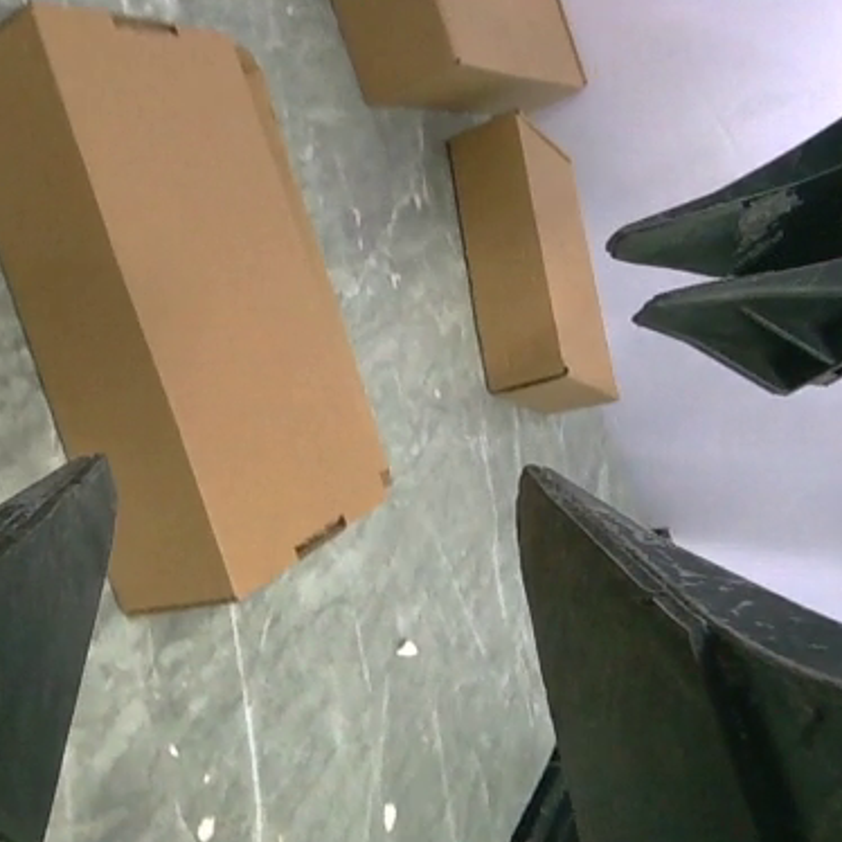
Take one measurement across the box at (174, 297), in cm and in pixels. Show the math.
Actual size ≈ 17.9 cm
Opposite edges: (78, 9), (268, 579)
Size in the image = √((268 − 78)² + (579 − 9)²) = 601 px
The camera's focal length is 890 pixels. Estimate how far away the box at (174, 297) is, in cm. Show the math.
Distance from the camera = focal length × actual size / size in the image = 890 × 17.9 / 601 = 26.5 cm
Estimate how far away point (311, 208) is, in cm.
43.6
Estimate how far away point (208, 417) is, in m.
0.261
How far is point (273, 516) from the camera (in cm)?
27.3
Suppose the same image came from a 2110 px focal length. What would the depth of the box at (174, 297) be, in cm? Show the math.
Distance from the camera = focal length × actual size / size in the image = 2110 × 17.9 / 601 = 62.8 cm
